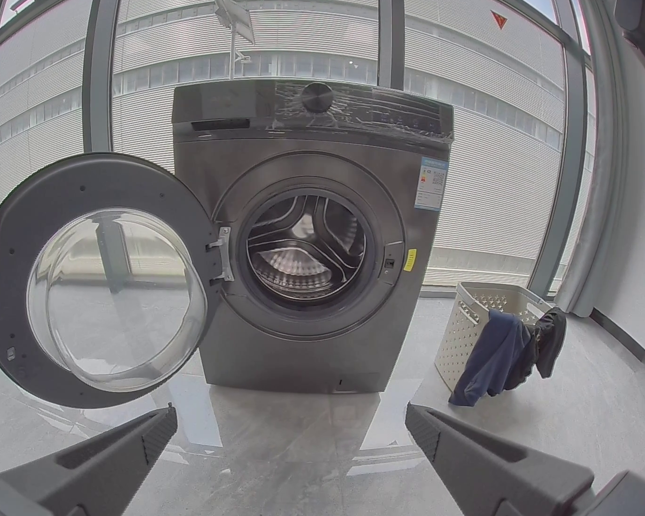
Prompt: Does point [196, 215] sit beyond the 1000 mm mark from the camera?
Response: No.

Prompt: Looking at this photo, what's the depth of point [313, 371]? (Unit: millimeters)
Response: That's 666 mm.

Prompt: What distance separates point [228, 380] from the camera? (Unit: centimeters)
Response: About 65.9 cm.

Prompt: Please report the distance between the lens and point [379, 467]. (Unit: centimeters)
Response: Looks like 49.8 cm.

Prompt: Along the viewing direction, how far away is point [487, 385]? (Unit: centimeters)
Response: The camera is 58.9 cm from point [487, 385].

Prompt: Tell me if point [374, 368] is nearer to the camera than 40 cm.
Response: No.

